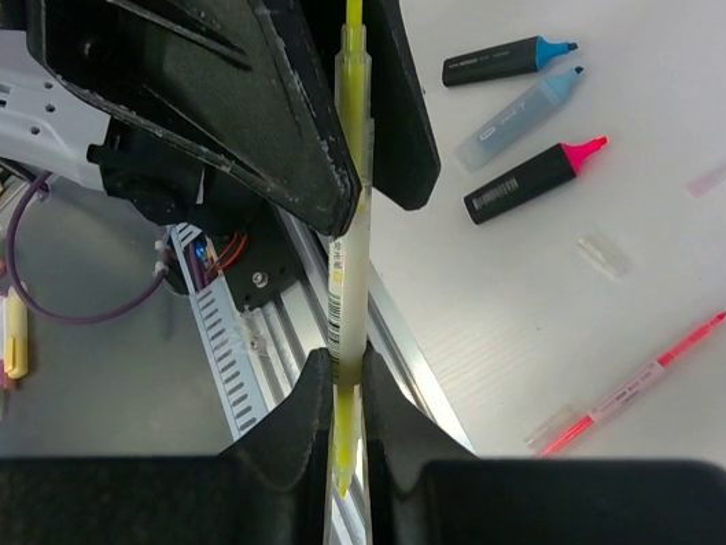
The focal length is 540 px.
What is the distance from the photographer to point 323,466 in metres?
0.091

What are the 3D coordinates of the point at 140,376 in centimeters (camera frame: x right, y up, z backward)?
(-21.4, -10.0, -50.8)

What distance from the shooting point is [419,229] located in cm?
40.9

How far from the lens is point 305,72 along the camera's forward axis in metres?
0.103

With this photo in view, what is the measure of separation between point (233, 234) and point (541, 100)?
0.894 ft

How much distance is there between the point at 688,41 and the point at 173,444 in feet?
1.626

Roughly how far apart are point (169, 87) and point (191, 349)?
0.395m

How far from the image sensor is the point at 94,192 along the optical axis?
0.635 meters

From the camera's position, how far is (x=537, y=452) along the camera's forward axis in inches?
12.74

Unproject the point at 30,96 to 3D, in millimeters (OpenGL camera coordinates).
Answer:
(-222, 117, -357)

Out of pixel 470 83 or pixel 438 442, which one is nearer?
pixel 438 442

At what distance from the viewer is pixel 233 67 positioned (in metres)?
0.112

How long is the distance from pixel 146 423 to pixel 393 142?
44.7 cm

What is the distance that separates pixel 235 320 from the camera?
0.468m

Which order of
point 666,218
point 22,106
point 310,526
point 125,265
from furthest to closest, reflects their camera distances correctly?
point 125,265
point 22,106
point 666,218
point 310,526

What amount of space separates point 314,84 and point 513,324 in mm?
281

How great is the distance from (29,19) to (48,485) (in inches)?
5.06

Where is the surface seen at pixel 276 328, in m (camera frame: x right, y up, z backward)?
(-0.072, -0.047, -0.446)

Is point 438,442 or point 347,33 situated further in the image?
point 347,33

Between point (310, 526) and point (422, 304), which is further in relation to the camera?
point (422, 304)

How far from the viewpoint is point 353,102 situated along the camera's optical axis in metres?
0.117

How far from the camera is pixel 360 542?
0.358 meters

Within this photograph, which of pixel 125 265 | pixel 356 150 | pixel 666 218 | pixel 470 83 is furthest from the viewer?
pixel 125 265
